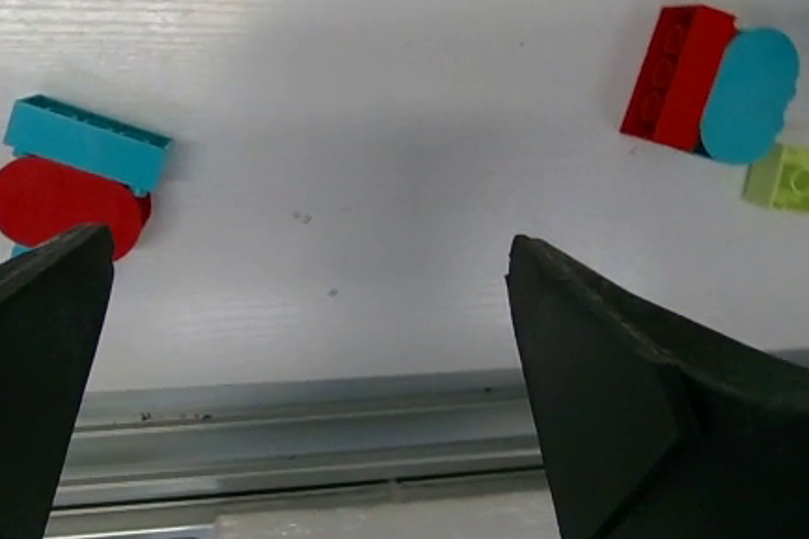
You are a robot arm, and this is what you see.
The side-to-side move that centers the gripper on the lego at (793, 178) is 22.3 cm right.
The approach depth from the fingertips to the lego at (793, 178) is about 13.5 cm.
